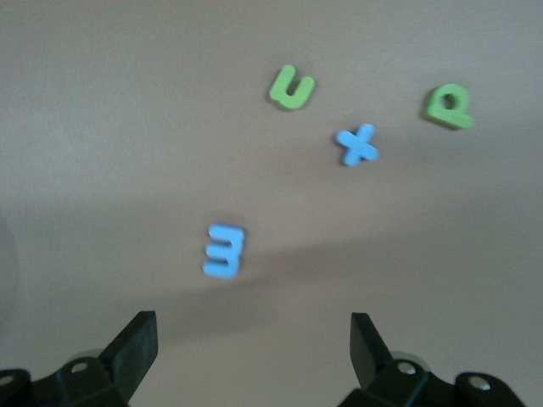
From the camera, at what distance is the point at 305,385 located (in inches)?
10.24

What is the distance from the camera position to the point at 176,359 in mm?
251

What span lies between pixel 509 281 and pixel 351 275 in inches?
4.90

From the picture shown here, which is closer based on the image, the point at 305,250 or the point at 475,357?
the point at 305,250

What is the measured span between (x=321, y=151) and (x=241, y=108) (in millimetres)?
61

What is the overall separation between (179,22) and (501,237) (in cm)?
27.3

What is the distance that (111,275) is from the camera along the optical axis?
0.237 meters

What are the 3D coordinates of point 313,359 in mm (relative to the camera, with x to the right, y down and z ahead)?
(31, 120, 256)

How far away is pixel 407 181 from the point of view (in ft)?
0.769

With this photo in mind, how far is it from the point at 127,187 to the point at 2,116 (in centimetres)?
9.1

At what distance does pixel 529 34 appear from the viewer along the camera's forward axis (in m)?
0.220

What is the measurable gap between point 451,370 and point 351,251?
0.440 feet

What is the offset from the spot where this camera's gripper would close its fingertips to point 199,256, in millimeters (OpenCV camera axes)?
(-43, -27, 73)

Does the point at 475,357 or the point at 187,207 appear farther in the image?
the point at 475,357

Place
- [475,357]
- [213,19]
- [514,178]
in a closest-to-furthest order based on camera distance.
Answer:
1. [213,19]
2. [514,178]
3. [475,357]

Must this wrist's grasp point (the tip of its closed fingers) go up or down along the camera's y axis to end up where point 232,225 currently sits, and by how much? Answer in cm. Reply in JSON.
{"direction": "up", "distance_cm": 4.9}

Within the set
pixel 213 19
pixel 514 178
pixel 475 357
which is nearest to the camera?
pixel 213 19

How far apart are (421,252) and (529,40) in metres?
0.160

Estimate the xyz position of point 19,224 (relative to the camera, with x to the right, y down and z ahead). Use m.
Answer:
(-0.177, 0.012, 0.227)

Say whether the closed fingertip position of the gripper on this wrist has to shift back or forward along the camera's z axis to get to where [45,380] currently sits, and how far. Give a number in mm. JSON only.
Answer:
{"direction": "back", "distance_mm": 59}

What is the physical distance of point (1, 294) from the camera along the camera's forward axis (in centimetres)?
23.6

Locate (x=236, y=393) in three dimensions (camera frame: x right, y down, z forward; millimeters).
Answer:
(-30, 147, 258)

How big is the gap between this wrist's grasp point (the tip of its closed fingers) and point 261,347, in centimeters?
9.9

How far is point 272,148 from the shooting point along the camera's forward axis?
22.6 cm

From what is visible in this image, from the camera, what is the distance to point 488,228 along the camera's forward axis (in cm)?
24.3

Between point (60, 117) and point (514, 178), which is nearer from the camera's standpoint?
point (60, 117)

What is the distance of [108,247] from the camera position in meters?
0.233
